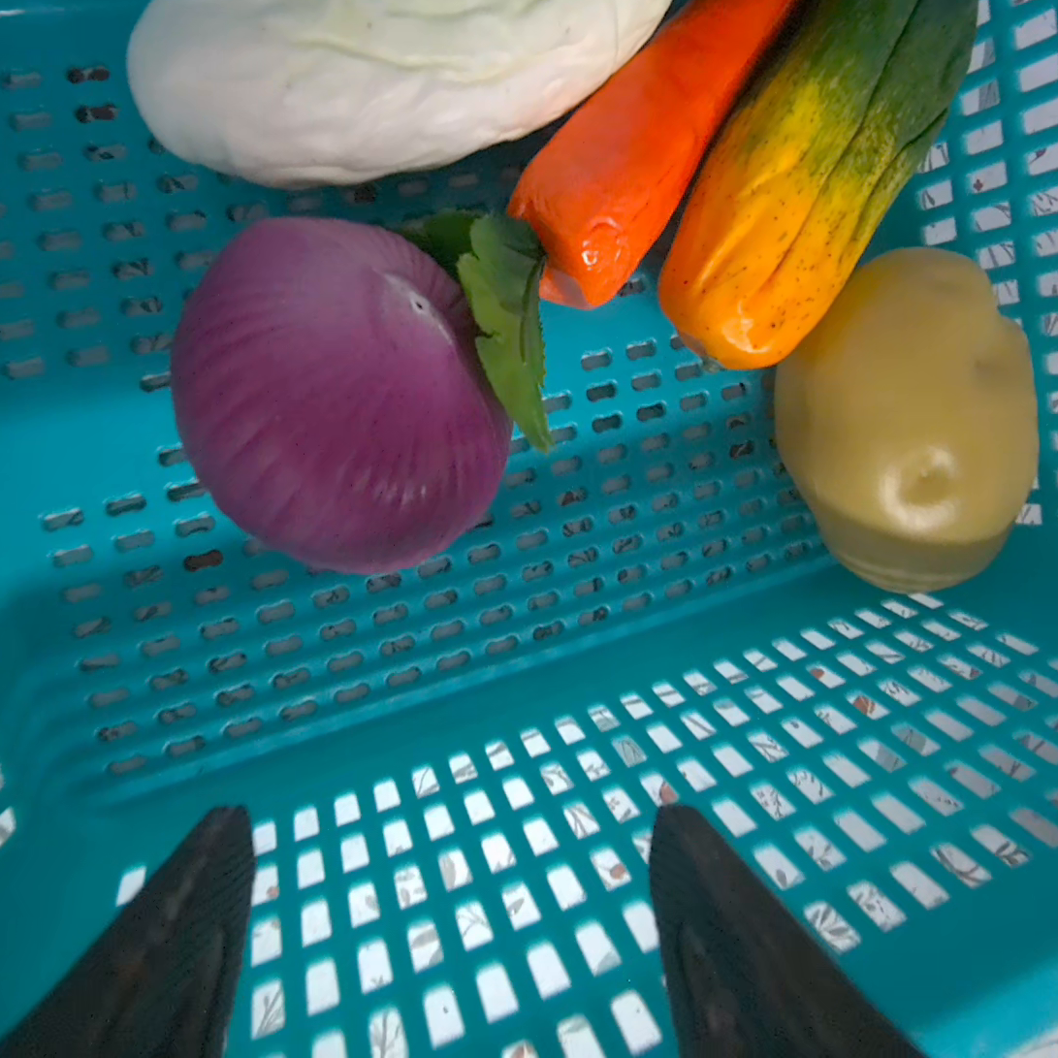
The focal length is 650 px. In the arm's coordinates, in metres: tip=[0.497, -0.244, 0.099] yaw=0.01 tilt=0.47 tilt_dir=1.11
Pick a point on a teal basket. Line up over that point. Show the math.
Teal basket: at (886, 803)
Where the gripper would land: (371, 647)
Error right in the image ≈ 0.107 m
Error up in the image ≈ -0.021 m
Image right, in the arm's axes = (cos(yaw), sin(yaw)) = (cos(0.01), sin(0.01)) = (1.000, 0.010)
Image up, in the arm's axes = (-sin(yaw), cos(yaw)) = (-0.010, 1.000)
Move = error right × image right + error up × image up = 0.107 × (1.000, 0.010) + (-0.021) × (-0.010, 1.000) = (0.107, -0.020) m
Target = tip + move = (0.497, -0.244) + (0.107, -0.020) = (0.604, -0.264) m
Length of the move = √(0.107² + (-0.020)²) = 0.109 m
Lined up already (within 0.02 m)? 0.109 ≥ 0.02, so no
